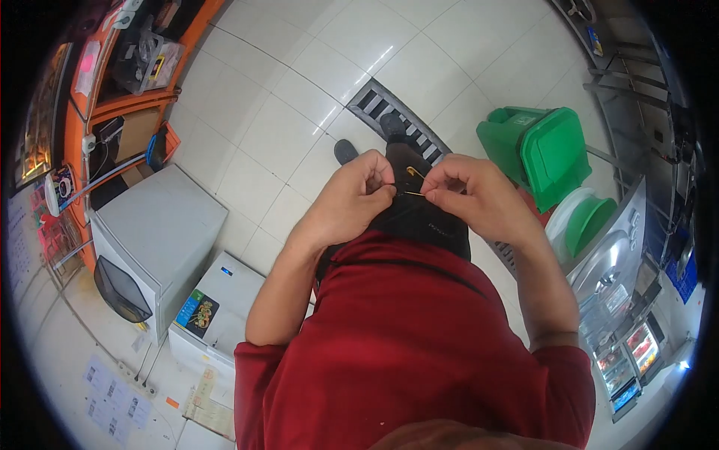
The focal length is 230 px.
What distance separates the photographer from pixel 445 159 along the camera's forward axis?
0.748ft

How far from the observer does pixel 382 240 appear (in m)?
0.320

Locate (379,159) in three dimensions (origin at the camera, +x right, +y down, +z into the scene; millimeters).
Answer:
(24, -87, 271)

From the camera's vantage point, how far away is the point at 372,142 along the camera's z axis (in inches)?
46.01

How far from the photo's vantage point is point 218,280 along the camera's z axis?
140.9cm

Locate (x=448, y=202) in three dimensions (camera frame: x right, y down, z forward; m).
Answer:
(0.097, -0.032, 0.238)

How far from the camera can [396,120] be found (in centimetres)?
111.7

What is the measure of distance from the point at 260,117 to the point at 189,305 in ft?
4.060

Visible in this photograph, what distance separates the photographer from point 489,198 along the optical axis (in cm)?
20.1

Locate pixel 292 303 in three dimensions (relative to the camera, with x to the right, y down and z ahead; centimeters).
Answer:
(-8.9, 9.6, 28.6)

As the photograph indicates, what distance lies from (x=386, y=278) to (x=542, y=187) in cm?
89.0

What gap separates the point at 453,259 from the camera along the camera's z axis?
0.987 feet

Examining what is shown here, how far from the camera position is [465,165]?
211mm

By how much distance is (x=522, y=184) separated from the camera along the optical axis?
0.807 m

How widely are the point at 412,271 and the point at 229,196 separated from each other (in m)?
1.525
